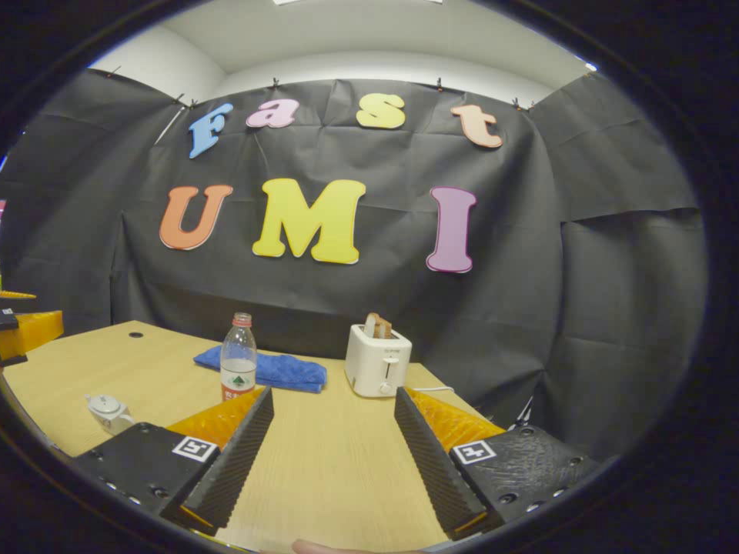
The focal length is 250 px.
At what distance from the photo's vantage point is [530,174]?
70.2 centimetres

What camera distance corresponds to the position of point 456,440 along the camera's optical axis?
3.14 inches

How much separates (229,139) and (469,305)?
1.234 m

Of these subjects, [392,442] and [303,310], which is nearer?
[392,442]

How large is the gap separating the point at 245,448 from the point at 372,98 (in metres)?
1.202

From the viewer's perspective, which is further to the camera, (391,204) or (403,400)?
(391,204)

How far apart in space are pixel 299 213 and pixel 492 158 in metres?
0.728

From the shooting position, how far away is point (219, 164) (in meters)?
0.802

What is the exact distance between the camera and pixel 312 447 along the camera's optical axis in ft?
1.005

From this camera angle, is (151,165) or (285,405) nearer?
(285,405)

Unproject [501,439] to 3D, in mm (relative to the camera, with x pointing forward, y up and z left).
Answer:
(65, -71, -55)

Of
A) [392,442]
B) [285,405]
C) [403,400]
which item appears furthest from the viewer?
[285,405]

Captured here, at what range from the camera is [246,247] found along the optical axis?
0.771m

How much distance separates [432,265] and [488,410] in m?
0.645

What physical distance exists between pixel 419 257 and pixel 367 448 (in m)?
0.593

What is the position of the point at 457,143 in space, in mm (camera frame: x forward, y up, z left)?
(747, 556, -342)

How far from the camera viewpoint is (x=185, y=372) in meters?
0.435

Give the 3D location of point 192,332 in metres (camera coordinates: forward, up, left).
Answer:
(0.752, -0.245, 0.676)

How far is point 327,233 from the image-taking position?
29.99 inches

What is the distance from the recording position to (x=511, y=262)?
71.9 centimetres

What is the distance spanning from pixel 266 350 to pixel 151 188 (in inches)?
40.86

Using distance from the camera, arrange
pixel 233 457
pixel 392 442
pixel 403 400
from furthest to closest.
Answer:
1. pixel 392 442
2. pixel 403 400
3. pixel 233 457

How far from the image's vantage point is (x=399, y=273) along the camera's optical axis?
0.748 metres
